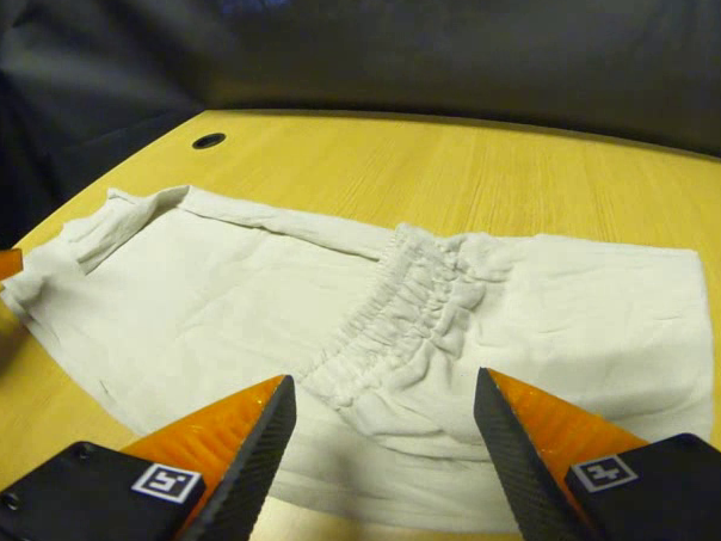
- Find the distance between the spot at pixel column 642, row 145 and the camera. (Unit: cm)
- About 41.2 centimeters.
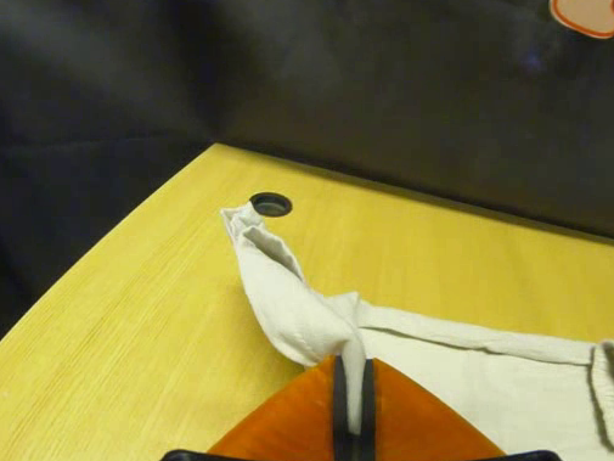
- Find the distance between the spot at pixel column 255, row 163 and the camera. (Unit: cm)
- About 56.5 centimeters.
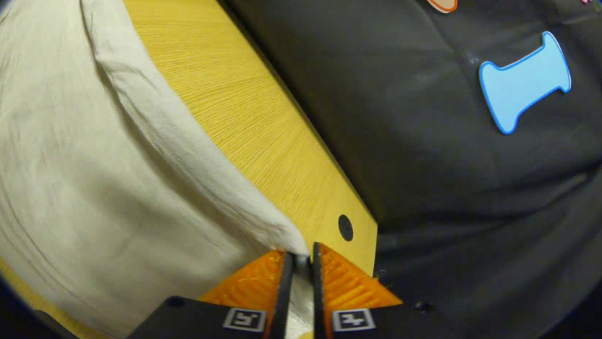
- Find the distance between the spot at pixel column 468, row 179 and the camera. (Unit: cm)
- About 41.8 centimeters.
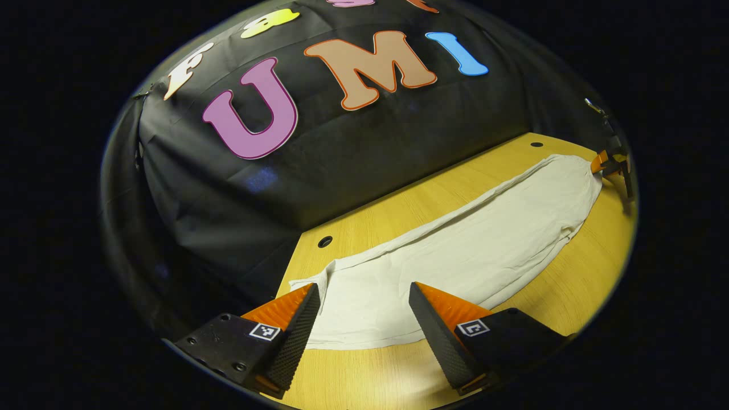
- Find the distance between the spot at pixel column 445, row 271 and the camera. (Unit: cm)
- About 25.1 centimeters.
